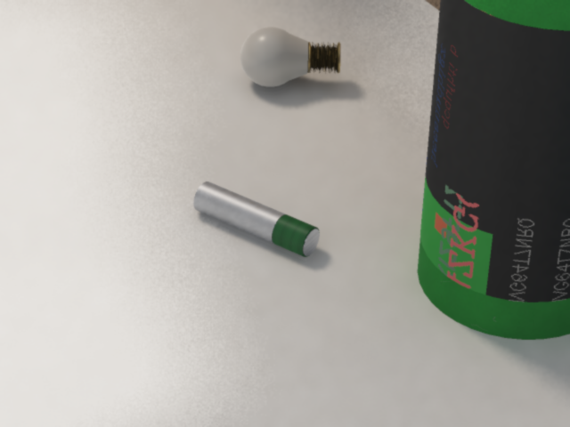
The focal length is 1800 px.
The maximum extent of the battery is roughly four centimetres.
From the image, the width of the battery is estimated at one centimetre.
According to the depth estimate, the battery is fifty-nine centimetres from the camera.
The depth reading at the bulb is sixty-five centimetres.
